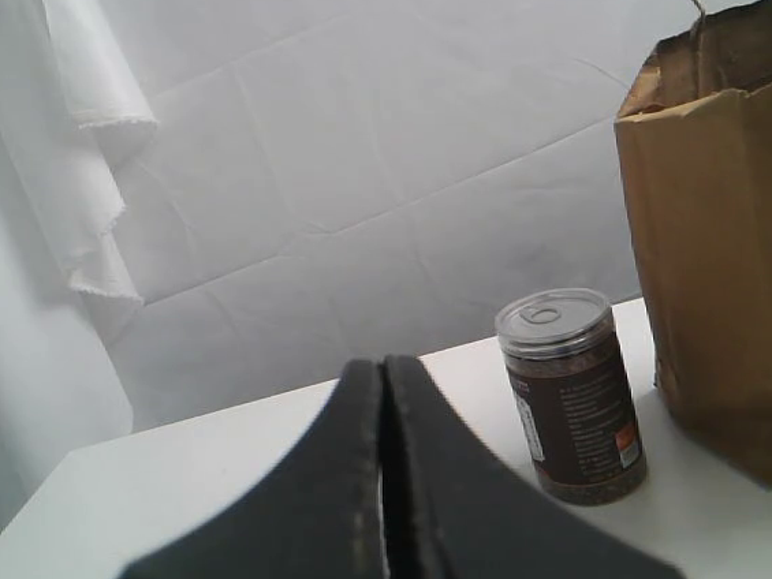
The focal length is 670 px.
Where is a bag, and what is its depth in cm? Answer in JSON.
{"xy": [728, 245], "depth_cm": 34.3}
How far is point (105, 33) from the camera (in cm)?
73.4
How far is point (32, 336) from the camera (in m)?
0.798
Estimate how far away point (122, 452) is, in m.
0.694
